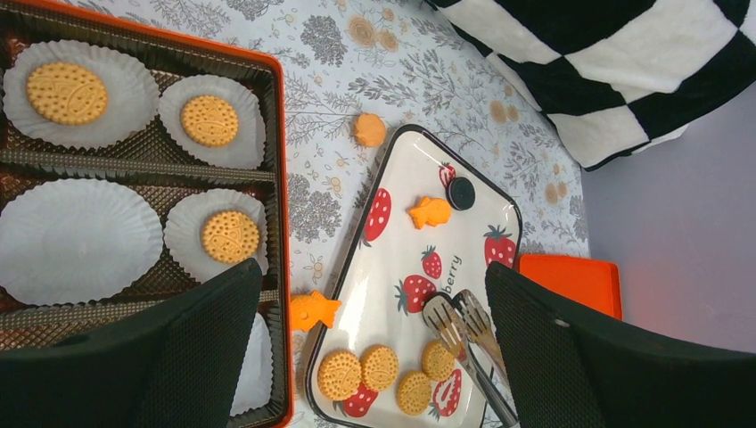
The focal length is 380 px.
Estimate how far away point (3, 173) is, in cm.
25.7
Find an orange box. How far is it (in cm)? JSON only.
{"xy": [581, 278], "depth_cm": 69.6}
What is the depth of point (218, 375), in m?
0.109
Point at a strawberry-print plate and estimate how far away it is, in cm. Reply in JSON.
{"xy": [405, 263], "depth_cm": 46.8}
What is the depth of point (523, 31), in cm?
48.5
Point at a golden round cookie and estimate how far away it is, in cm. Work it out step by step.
Location: (67, 93)
Edge pixels: (66, 62), (66, 124)
Apparent span = 124 - 62 = 62 px
True span ~ 4.7 cm
Depth = focal length * true span / apparent span = 380 * 4.7 / 62 = 28.8 cm
